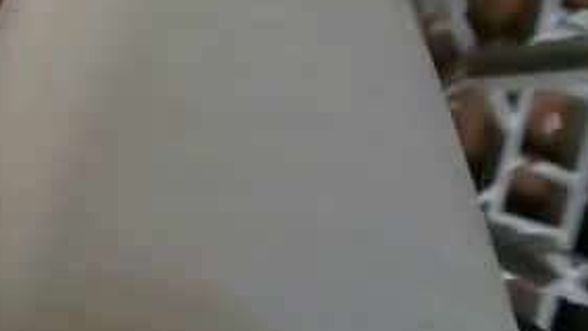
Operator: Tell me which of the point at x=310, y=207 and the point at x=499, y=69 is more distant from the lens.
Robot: The point at x=499, y=69
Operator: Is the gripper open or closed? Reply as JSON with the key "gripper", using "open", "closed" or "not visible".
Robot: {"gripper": "not visible"}
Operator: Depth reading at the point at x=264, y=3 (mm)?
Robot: 81 mm
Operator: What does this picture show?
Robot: A blurry close-up of a plain, pale grey surface filling most of the view, with a white grid-like structure and brown patches between its bars at the right.
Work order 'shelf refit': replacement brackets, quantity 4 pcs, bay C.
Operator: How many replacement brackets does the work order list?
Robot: 4 pcs
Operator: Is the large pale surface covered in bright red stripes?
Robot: No, it's plain.
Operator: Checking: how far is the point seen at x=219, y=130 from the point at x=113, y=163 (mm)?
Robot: 12 mm
